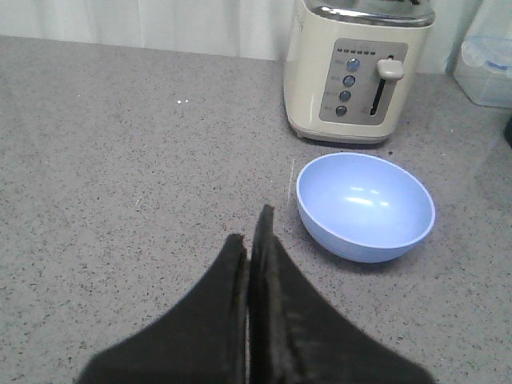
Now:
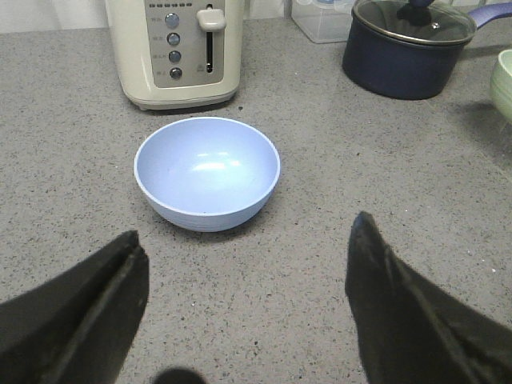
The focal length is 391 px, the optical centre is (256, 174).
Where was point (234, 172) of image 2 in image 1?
[379, 211]
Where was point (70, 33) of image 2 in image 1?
[247, 61]
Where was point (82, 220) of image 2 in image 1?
[239, 219]
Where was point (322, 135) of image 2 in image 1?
[474, 197]
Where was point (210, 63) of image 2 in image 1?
[374, 107]
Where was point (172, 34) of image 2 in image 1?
[349, 77]
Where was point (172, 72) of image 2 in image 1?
[338, 109]
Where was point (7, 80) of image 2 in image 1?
[194, 91]
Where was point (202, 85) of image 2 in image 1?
[361, 125]
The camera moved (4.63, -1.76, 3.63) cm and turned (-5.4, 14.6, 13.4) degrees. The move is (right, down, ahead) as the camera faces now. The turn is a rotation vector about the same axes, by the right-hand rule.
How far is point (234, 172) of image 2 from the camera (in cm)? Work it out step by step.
Match in image 1: (379, 211)
Lens distortion: small
Without the rotation = (379, 211) rotated by (5.4, -14.6, -13.4) degrees = (277, 157)
Parallax in x = 277 - 234 = 43 px
Pixels from centre = 277 - 256 = 21 px
Depth = (focal length * move right - pixels from centre * move ahead) / parallax = (391 * 4.63 - 21 * 3.63) / 43 = (1810.33 - 76.23) / 43 = 1734.1 / 43 = 40.3 cm
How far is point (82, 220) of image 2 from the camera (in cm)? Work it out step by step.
Match in image 1: (239, 219)
Lens distortion: small
Without the rotation = (239, 219) rotated by (5.4, -14.6, -13.4) degrees = (144, 198)
Parallax in x = 144 - 82 = 62 px
Pixels from centre = 144 - 256 = -112 px
Depth = (focal length * move right - pixels from centre * move ahead) / parallax = (391 * 4.63 - (-112) * 3.63) / 62 = (1810.33 - (-406.56)) / 62 = 2216.89 / 62 = 35.8 cm
